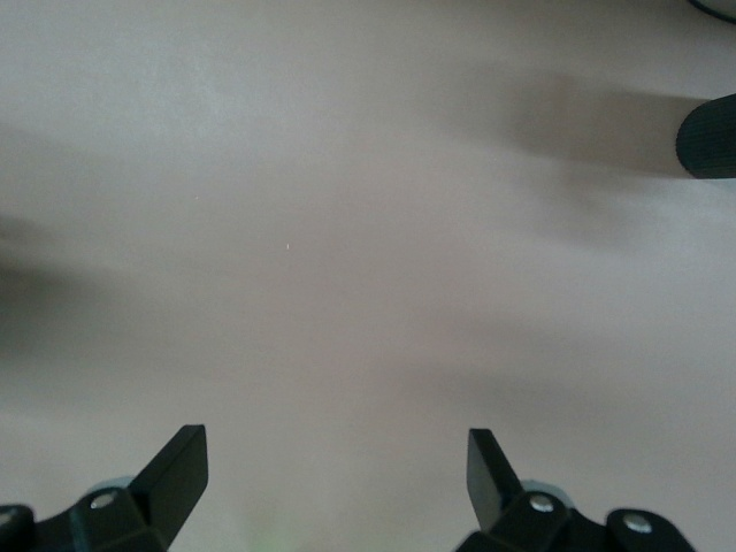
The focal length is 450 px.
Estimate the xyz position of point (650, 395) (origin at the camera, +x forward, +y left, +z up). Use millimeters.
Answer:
(617, -391, -164)

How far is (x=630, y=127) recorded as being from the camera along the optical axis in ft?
1.808

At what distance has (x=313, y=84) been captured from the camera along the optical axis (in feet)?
1.773

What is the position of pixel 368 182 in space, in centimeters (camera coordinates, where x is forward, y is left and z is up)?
(56.3, 0.3, 12.1)

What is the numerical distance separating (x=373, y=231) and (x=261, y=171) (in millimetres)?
160

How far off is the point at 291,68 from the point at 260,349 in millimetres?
361

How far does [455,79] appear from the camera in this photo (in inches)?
21.26

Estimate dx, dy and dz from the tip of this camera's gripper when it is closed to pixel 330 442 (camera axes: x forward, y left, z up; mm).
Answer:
(466, 46, -174)

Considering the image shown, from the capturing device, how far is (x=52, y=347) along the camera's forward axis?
60.3 centimetres

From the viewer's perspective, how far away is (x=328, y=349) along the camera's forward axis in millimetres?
604

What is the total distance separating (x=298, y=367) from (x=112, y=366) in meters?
0.257

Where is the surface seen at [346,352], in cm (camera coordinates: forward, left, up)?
(60.5, 3.3, -10.1)

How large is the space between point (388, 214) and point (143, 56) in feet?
1.159

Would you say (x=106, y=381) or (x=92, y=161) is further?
(x=106, y=381)

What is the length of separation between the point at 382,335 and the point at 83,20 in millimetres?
531

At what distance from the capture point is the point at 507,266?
22.98 inches

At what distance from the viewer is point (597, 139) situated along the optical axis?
0.554m

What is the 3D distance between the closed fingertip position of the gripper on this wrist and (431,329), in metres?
0.446

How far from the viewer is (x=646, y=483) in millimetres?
642

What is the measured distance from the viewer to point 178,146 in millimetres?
554

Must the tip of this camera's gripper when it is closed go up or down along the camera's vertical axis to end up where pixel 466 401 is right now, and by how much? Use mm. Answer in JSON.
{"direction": "down", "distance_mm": 113}

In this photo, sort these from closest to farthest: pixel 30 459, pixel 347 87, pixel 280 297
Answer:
pixel 347 87 → pixel 280 297 → pixel 30 459

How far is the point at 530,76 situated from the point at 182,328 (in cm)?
55.1

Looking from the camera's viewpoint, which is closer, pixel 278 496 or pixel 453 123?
pixel 453 123

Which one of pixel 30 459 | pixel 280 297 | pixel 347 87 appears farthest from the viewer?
pixel 30 459

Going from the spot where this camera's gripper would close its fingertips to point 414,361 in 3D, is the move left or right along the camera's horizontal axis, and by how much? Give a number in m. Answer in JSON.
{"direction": "right", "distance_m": 0.070}

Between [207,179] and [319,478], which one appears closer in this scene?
[207,179]
